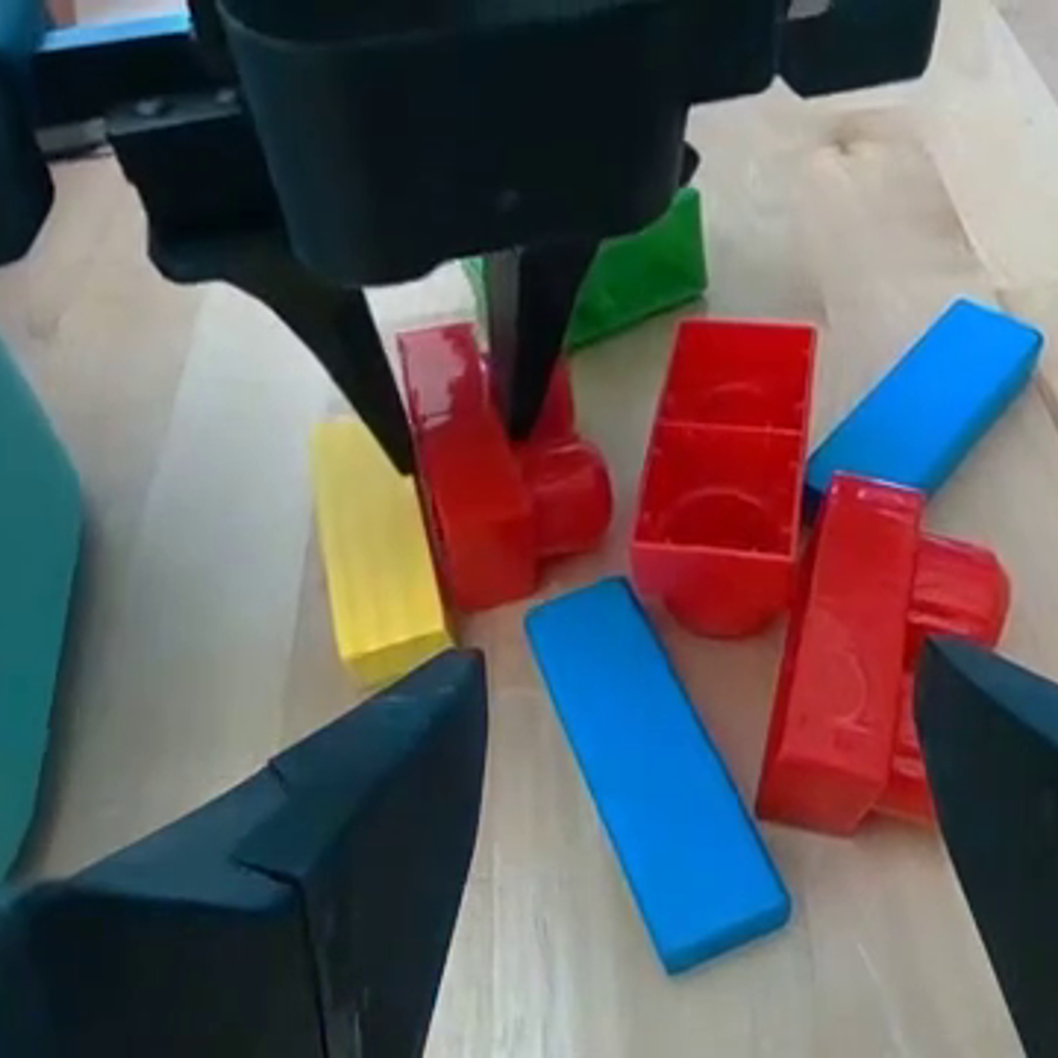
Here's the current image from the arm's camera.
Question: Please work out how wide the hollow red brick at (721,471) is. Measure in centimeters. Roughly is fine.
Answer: 3 cm

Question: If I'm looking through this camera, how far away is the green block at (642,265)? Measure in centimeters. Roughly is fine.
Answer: 26 cm

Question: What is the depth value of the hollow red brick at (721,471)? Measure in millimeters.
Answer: 195 mm

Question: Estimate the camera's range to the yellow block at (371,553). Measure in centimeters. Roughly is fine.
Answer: 22 cm

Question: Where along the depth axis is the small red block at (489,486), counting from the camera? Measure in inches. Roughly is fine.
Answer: 8 in

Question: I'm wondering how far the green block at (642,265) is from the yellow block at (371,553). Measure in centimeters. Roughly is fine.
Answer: 11 cm

